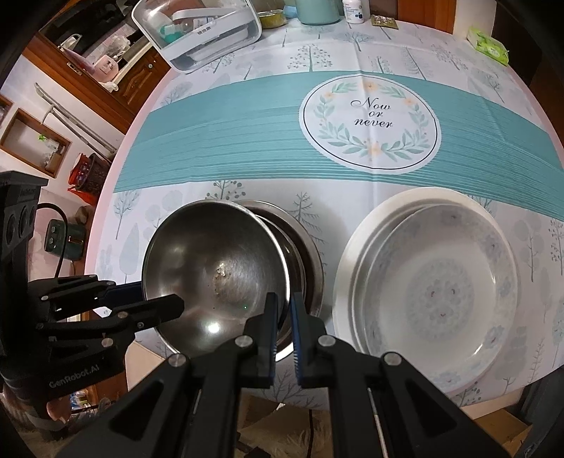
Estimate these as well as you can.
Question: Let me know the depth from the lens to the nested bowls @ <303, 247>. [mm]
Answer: 170 mm from the camera.

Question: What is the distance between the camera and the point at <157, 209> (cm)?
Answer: 29.1 cm from the camera.

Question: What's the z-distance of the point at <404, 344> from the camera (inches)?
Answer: Somewhere near 6.3 in.

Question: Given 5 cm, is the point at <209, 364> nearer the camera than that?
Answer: no

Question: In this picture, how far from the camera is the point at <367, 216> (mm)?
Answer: Roughly 194 mm from the viewpoint.

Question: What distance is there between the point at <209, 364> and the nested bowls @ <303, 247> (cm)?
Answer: Around 11.9 cm.

